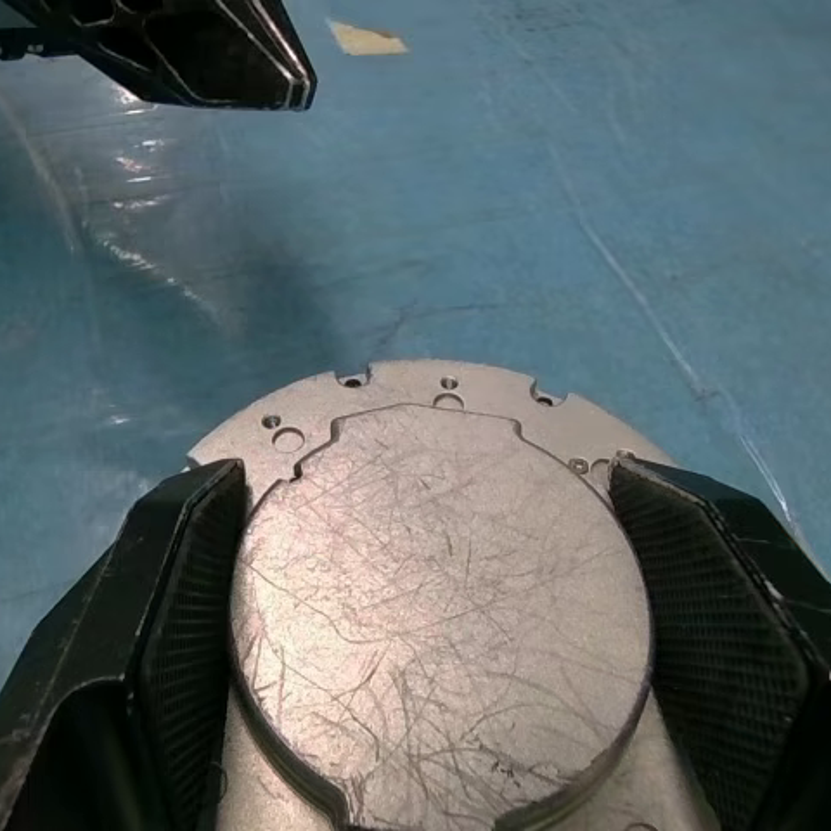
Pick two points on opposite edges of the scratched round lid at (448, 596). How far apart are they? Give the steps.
Physical span ≈ 4.9 cm
Opposite edges: (232, 596), (644, 596)
Apparent span = 644 − 232 = 412 px
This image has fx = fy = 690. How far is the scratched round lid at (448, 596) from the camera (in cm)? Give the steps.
Depth = focal length × physical span ÷ apparent span = 690 × 4.9 ÷ 412 = 8.2 cm
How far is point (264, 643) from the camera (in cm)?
7.8
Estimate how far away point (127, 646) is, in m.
0.062
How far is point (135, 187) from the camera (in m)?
0.208
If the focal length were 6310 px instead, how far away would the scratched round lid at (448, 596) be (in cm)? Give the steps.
Depth = focal length × physical span ÷ apparent span = 6310 × 4.9 ÷ 412 = 75.0 cm
